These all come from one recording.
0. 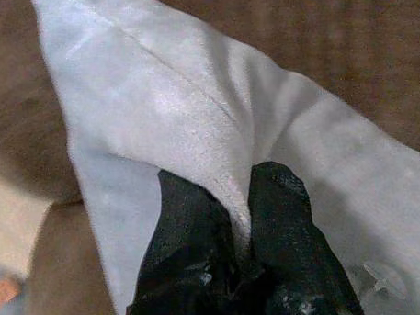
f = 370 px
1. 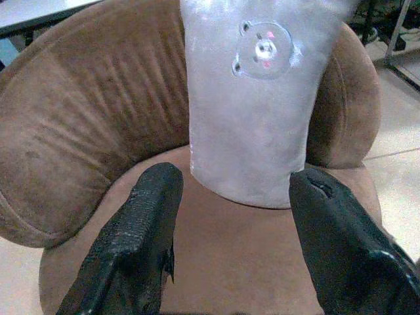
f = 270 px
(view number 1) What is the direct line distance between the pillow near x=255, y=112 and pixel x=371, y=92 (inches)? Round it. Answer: ~10 inches
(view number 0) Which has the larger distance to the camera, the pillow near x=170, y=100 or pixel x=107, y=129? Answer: pixel x=107, y=129
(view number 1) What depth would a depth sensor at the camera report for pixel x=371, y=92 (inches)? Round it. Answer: ~19 inches
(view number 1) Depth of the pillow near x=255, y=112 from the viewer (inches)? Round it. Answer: ~15 inches
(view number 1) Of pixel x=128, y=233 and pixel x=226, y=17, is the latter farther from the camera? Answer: yes
